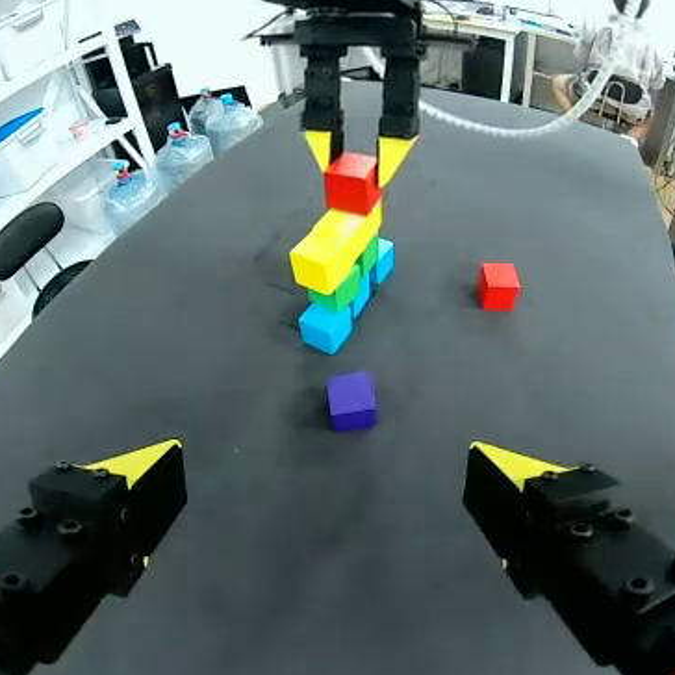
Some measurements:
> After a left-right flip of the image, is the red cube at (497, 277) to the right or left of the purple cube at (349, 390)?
Left.
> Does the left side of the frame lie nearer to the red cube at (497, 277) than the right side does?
No.
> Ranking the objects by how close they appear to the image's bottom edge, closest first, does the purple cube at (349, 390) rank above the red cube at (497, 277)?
Yes.
